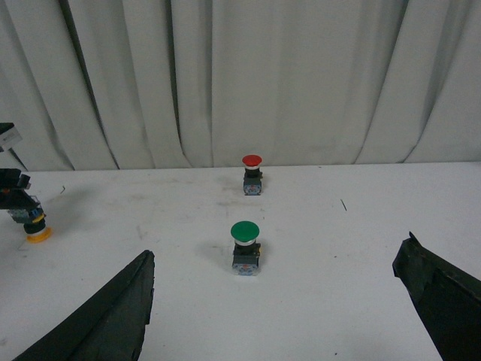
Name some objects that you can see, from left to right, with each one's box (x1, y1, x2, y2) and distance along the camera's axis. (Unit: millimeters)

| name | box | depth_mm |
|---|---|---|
| gray curtain | [0, 0, 481, 171] | 598 |
| green push button | [231, 221, 259, 244] | 395 |
| red push button | [242, 155, 262, 167] | 577 |

